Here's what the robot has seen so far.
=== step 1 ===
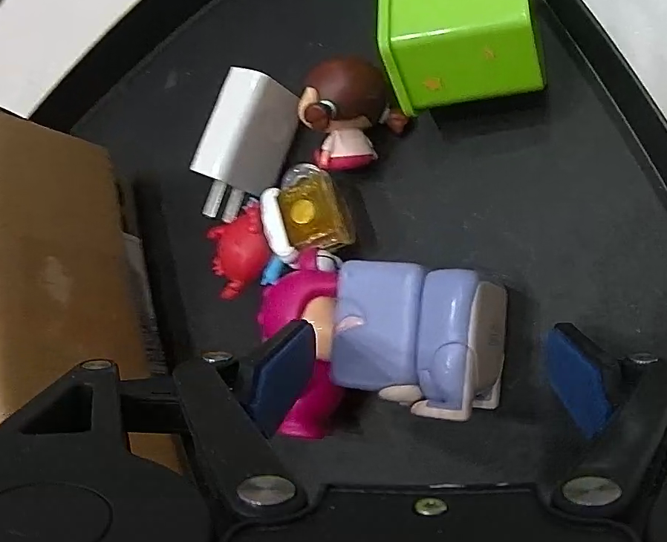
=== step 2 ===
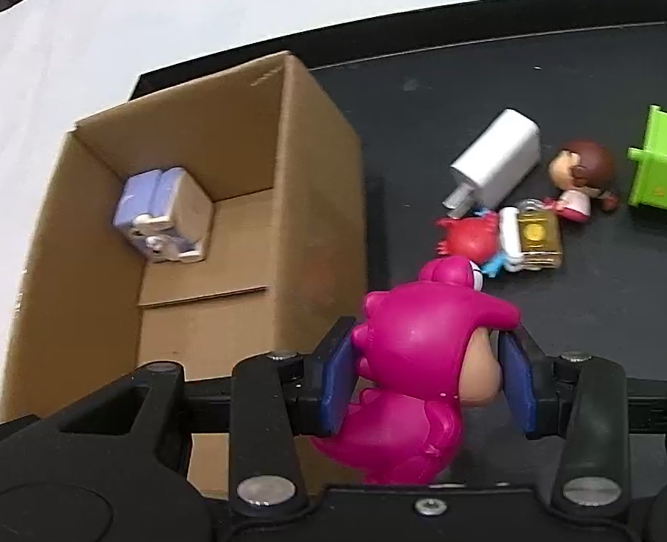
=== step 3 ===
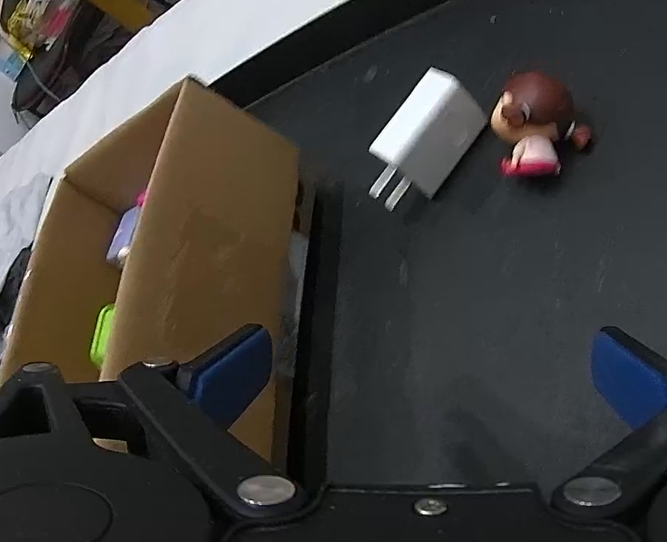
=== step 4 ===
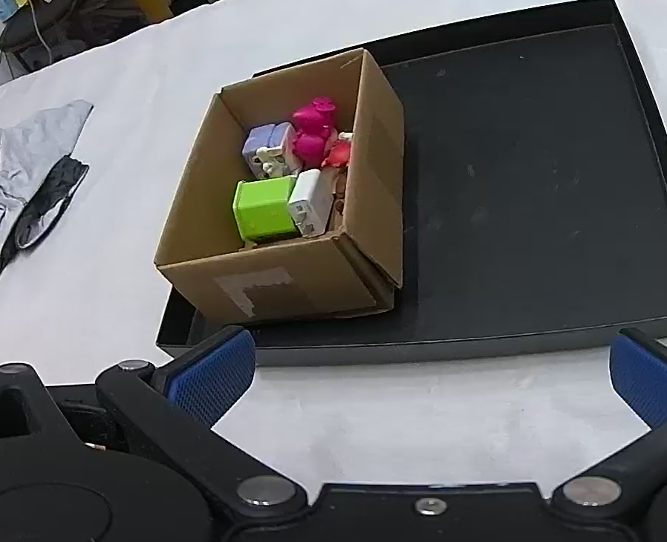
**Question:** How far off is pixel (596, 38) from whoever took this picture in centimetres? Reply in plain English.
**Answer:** 45.8 centimetres from the camera.

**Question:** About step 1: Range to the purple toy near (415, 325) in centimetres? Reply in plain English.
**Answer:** 15.2 centimetres or so.

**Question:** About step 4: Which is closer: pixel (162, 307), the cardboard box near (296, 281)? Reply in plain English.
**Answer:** The cardboard box near (296, 281) is the nearer one.

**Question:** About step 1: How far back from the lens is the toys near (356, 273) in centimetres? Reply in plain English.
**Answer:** It's about 16.3 centimetres away.

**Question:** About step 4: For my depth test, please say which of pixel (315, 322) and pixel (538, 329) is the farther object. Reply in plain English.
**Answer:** That would be pixel (315, 322).

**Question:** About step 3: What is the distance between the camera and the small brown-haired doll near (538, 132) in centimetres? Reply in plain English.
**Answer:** 19.9 centimetres, roughly.

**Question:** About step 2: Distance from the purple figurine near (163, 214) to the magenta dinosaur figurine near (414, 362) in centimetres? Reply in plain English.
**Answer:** It's about 21.9 centimetres.

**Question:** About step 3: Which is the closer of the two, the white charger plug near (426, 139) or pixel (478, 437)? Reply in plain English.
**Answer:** Pixel (478, 437) is closest.

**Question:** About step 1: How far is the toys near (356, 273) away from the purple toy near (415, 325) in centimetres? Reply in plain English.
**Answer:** Estimated: 2.4 centimetres.

